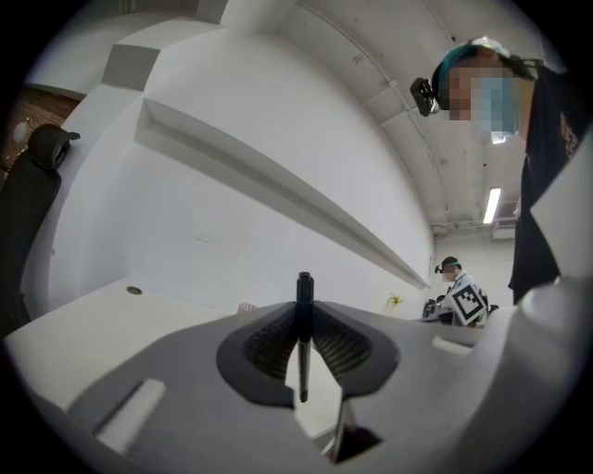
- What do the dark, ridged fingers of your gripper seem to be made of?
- Rubber or soft plastic.
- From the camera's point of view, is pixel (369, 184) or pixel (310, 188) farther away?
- pixel (369, 184)
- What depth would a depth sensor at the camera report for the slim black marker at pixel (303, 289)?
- 10.7 centimetres
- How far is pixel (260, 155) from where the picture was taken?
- 56.4 centimetres
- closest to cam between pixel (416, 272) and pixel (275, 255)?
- pixel (275, 255)
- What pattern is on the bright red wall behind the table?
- The wall is plain white, not red.
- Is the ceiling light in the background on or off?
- The ceiling light is on.
